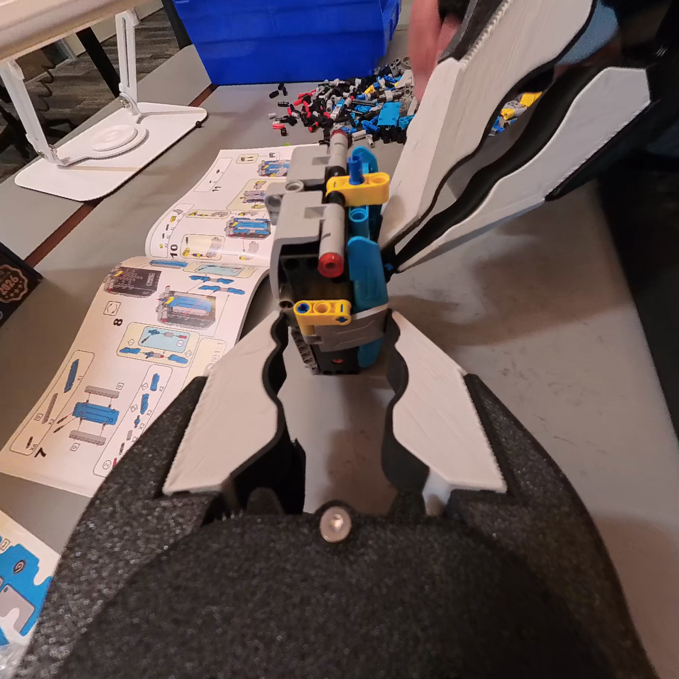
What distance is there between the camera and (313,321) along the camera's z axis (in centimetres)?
11.8

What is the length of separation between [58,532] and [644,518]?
0.299m

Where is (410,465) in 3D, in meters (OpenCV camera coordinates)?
(0.017, 0.031, 0.069)

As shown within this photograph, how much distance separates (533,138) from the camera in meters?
0.108

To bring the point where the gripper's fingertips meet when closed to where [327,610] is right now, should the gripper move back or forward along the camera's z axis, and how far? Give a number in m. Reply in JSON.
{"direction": "back", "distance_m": 0.111}

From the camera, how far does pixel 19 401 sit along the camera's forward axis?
200mm

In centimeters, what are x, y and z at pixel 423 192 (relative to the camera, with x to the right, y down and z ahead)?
(3.1, -5.5, 10.7)

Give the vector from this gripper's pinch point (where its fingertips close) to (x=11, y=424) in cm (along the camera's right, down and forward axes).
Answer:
(-22.1, 7.2, 3.9)

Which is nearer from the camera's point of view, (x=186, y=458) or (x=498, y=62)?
(x=186, y=458)

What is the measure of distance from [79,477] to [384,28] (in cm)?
56.9

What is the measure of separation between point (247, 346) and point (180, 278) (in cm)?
15.7

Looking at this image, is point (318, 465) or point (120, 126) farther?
point (120, 126)

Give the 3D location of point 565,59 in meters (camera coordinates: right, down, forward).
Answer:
(0.085, -0.106, 0.108)

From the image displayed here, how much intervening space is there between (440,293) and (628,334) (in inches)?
4.63

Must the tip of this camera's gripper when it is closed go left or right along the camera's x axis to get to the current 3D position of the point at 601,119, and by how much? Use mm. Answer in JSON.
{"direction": "right", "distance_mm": 92}

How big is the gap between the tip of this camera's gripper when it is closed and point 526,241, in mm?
182

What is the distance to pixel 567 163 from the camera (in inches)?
4.23

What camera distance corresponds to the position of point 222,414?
78 millimetres

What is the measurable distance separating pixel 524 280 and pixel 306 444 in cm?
19.3

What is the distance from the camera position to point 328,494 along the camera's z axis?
15.3 centimetres

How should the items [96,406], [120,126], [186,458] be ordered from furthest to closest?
[120,126], [96,406], [186,458]

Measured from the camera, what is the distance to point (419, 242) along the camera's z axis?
0.123 meters

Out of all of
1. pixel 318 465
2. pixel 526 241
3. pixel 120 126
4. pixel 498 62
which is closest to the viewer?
pixel 498 62

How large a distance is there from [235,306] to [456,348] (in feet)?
0.514

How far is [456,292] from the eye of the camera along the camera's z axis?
21.2 cm

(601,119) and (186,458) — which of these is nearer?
(186,458)

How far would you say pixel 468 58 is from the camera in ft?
0.285
